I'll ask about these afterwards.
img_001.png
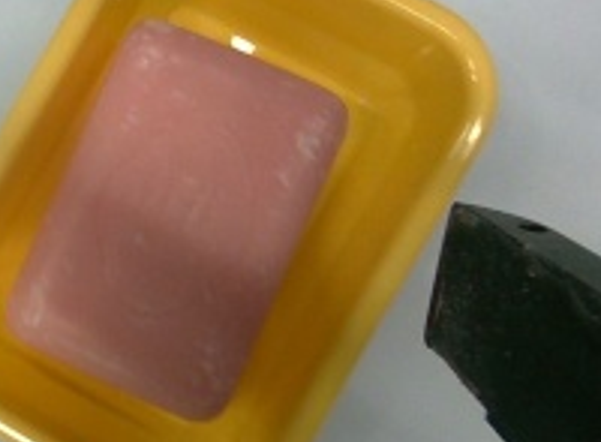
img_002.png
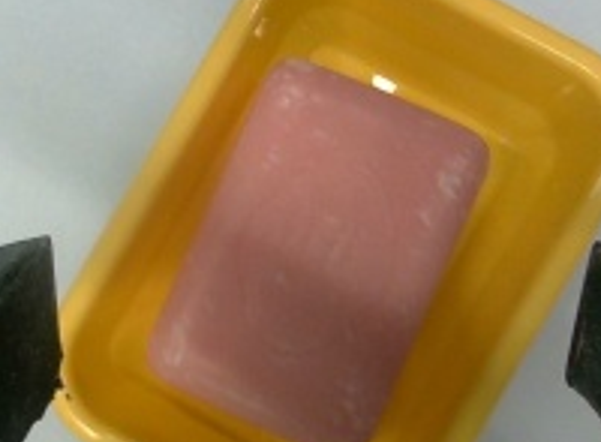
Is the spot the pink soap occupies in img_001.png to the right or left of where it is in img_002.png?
left
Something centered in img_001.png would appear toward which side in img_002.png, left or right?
right
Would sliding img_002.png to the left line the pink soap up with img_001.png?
yes
